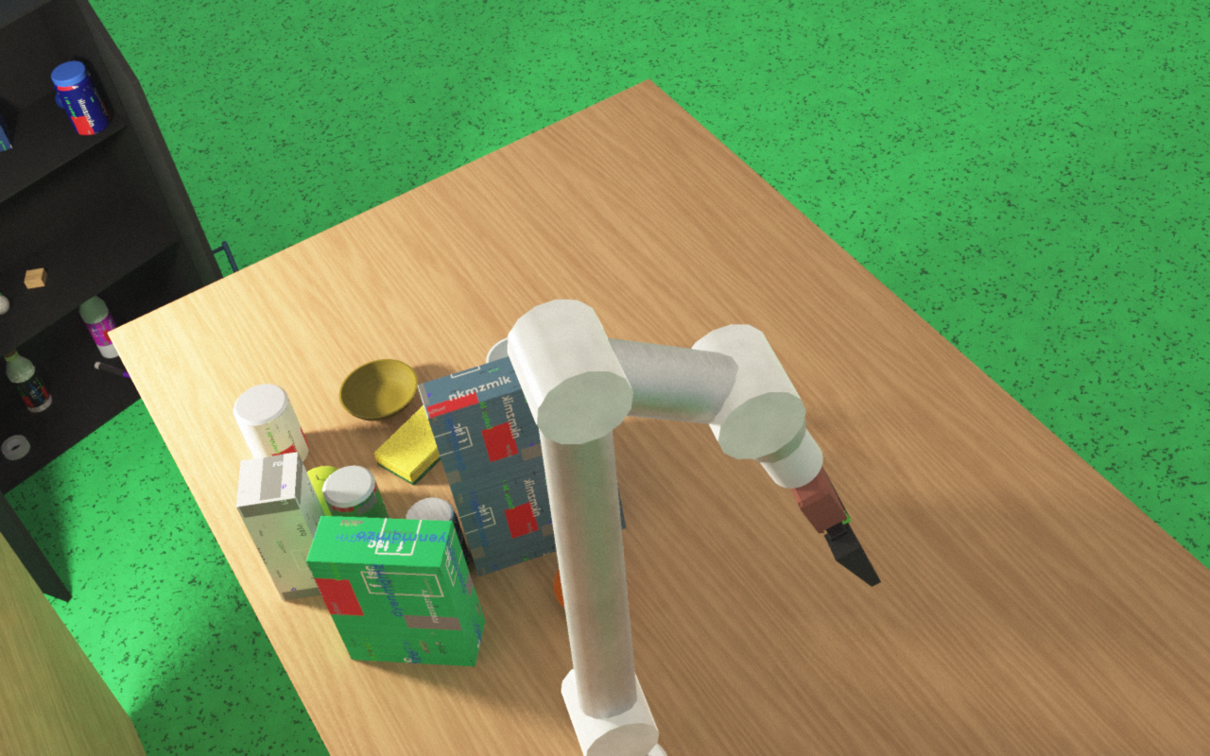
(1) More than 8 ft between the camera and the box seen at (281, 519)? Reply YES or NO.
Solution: NO
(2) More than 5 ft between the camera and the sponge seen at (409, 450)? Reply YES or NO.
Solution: YES
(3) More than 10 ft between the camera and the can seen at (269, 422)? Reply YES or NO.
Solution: NO
